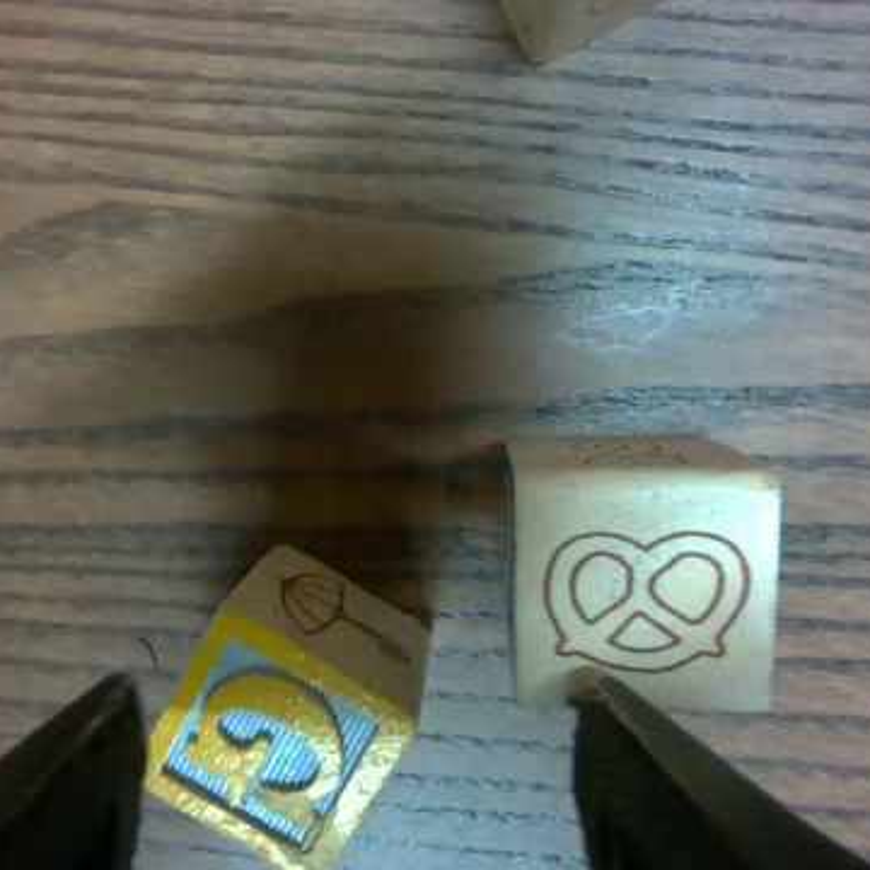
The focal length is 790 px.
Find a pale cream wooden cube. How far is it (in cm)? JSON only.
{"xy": [644, 511], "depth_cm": 8.9}
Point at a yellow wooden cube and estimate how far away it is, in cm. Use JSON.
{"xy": [283, 728], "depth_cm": 10.0}
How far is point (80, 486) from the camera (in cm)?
13.3
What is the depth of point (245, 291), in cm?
12.5
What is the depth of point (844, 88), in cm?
10.8
